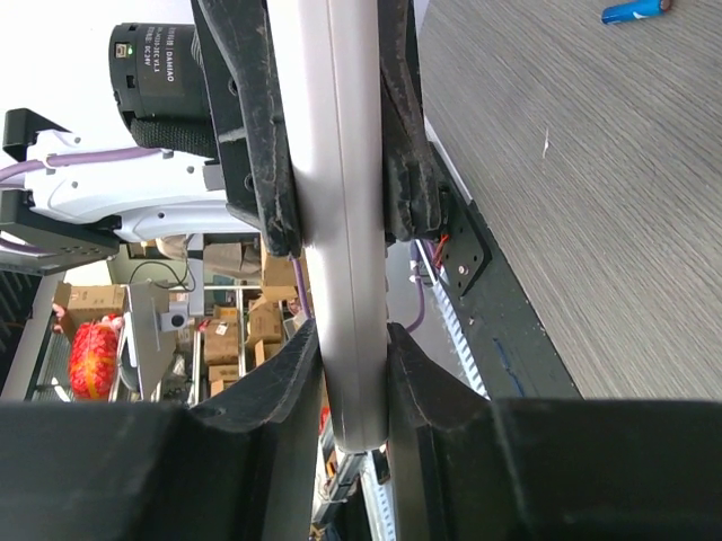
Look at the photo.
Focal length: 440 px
How much distance separates the camera from the spot at (63, 176)? I need it in centimetres. -> 31.9
the depth at the spot at (364, 514)? I need it in centimetres. -> 74.3
I'm wondering how far the spot at (63, 176) is from the spot at (42, 257). I need it in centimetres. -> 29.3
How far off is the spot at (653, 343) from whoever took this picture? I need it in centimetres. -> 26.2
How far does the camera sit from the spot at (28, 55)? I need it in centimetres. -> 56.4
Would you say the spot at (332, 472) is behind the spot at (61, 346), depth-wise, from the camera's view? Return a boolean. -> False
Give the 3D distance separating the spot at (653, 343) and the spot at (28, 55). I need it in centimetres. -> 74.7
